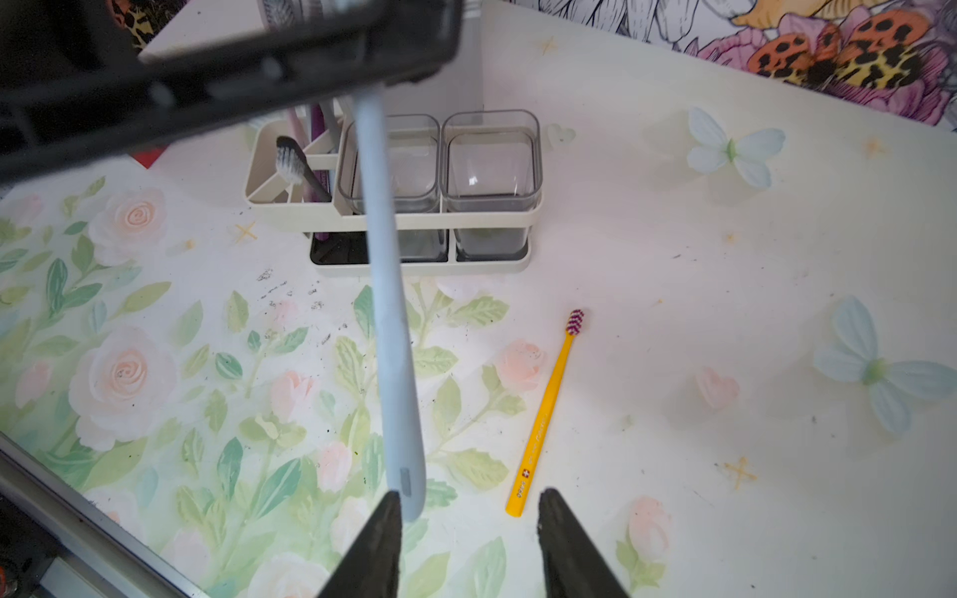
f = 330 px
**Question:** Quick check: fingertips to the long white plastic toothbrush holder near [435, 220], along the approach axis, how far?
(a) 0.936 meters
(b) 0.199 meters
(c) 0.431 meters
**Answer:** b

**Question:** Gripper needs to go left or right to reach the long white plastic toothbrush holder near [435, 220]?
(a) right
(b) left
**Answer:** b

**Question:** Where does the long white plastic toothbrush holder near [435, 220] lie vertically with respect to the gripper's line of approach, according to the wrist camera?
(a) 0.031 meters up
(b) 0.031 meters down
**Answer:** a

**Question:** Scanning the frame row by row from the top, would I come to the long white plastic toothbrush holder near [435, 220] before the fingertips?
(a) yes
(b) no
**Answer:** a

